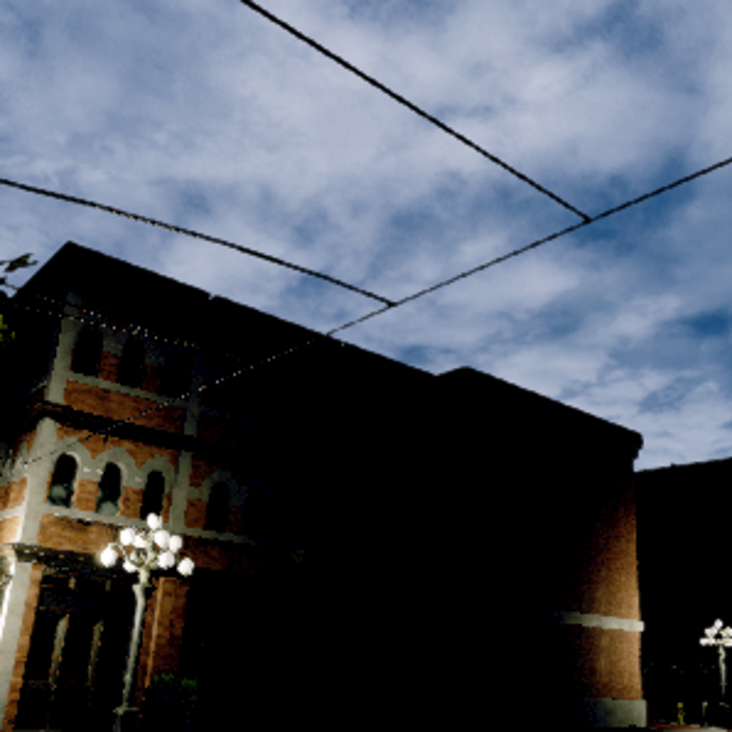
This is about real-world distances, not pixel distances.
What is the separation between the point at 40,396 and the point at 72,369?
989mm

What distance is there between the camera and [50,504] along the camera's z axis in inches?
623

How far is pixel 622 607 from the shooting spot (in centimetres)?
2695

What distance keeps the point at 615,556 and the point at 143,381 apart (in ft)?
59.3

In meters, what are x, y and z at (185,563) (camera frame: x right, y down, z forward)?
(-2.82, 3.13, 12.19)

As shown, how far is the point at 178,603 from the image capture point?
16.8m

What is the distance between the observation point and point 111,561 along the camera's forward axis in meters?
11.5

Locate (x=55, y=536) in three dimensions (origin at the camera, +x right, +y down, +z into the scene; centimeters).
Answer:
(-616, 343, 1556)

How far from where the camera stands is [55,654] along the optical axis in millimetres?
15223

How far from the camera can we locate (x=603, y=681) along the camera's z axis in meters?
25.4

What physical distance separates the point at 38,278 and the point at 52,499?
550 centimetres

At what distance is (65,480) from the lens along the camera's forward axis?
52.9ft

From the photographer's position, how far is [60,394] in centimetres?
1615

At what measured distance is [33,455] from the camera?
620 inches

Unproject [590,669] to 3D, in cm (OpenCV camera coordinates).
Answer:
(742, 1003, 2511)

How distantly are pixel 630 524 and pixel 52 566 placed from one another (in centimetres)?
2058
